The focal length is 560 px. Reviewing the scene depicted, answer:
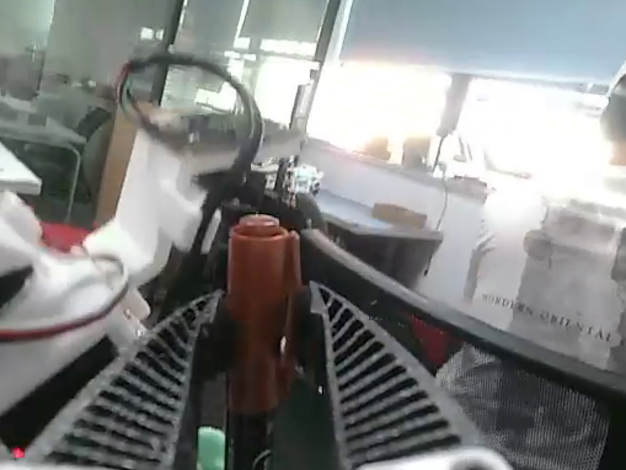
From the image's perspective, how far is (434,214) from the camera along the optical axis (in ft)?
8.439

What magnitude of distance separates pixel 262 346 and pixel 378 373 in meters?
0.040

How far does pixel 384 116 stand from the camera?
275.5cm

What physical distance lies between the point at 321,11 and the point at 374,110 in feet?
2.071

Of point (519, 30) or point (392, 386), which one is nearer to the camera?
point (392, 386)

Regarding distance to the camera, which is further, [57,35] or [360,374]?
[57,35]

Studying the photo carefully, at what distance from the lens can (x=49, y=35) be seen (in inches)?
92.42

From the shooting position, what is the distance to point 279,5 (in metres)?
3.019

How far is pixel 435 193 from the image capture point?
2574 mm

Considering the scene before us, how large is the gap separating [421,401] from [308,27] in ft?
10.156

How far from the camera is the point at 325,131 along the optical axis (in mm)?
2962

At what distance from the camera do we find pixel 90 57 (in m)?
2.492

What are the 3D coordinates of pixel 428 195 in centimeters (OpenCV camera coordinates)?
(53.6, -18.6, 259.5)

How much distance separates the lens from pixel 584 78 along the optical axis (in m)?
2.197

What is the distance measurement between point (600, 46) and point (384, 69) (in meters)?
0.958

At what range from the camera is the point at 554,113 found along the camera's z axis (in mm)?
2266

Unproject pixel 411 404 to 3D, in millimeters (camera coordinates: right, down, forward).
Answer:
(16, 28, 93)

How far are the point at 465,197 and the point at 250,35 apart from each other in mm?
1524

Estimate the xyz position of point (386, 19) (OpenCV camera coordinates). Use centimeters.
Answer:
(36.7, -107.5, 275.7)

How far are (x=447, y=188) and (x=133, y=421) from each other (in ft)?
8.339

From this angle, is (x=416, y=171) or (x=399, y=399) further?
(x=416, y=171)
